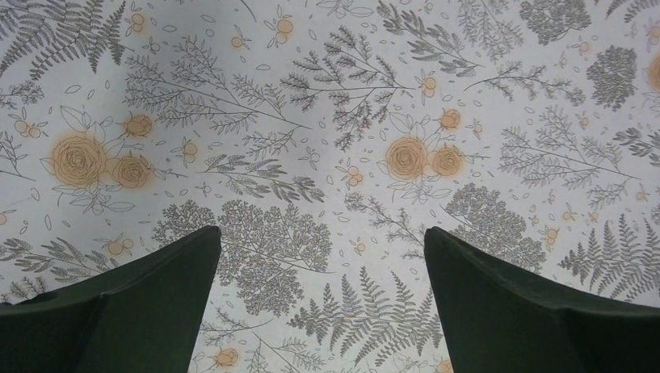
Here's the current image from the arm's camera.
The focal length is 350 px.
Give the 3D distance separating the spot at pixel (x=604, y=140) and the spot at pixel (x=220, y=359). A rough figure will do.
about 44 cm
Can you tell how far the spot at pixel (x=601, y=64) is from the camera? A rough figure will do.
about 34 cm
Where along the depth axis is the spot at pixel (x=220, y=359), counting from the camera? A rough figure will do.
about 32 cm
